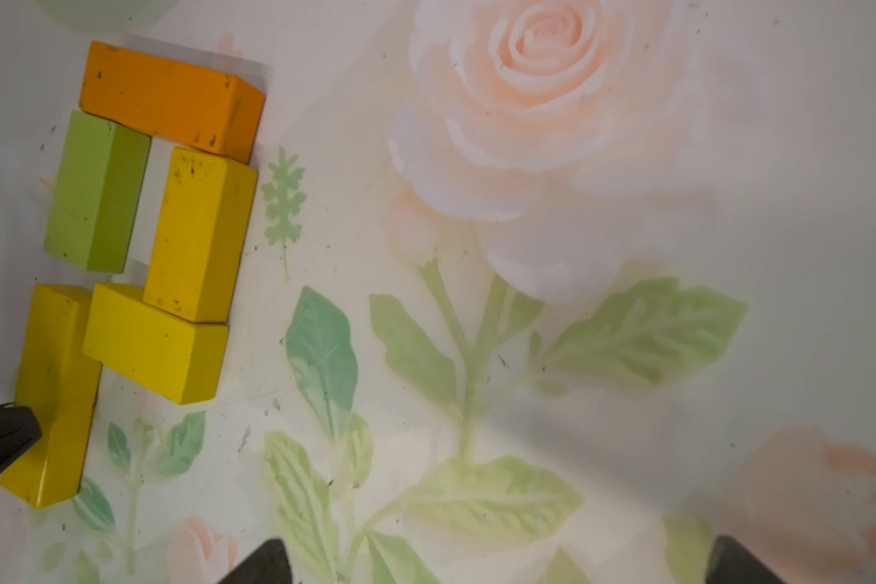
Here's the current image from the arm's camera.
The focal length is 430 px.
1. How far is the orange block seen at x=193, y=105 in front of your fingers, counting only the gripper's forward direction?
approximately 5in
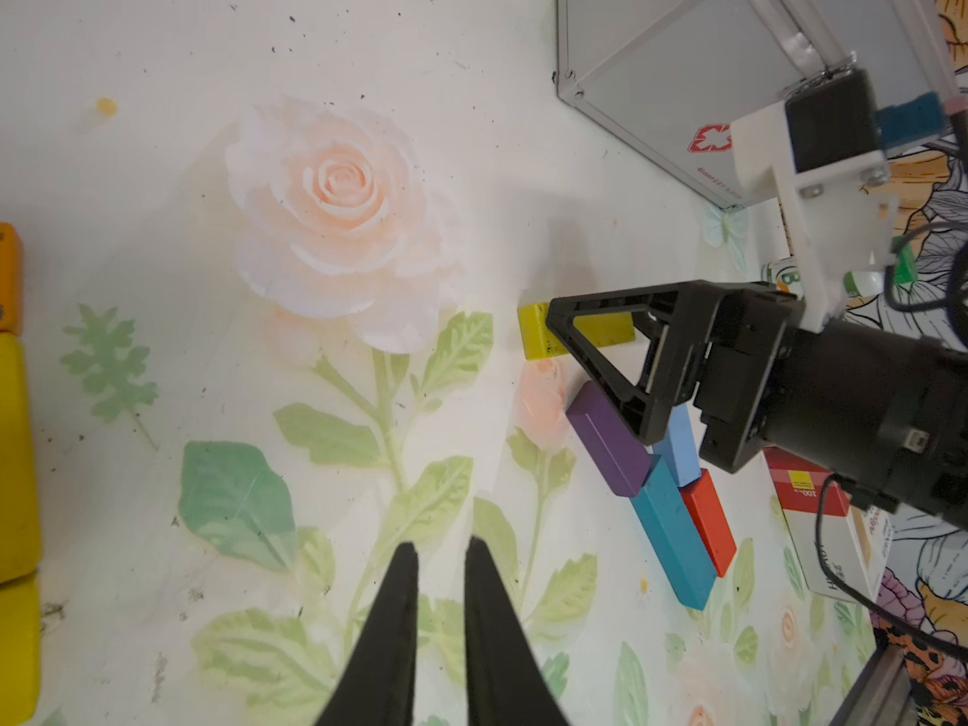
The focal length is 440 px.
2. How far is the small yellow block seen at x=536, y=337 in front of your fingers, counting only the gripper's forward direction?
approximately 6in
